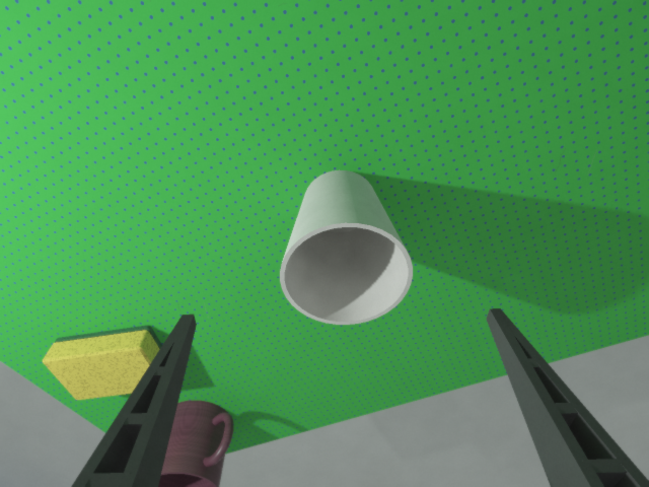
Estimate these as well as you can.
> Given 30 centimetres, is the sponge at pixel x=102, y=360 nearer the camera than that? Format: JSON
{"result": false}
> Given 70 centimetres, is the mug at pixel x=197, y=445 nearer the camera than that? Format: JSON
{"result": true}
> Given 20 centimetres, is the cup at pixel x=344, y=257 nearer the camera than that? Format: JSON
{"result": false}
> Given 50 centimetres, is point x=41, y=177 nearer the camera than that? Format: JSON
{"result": true}
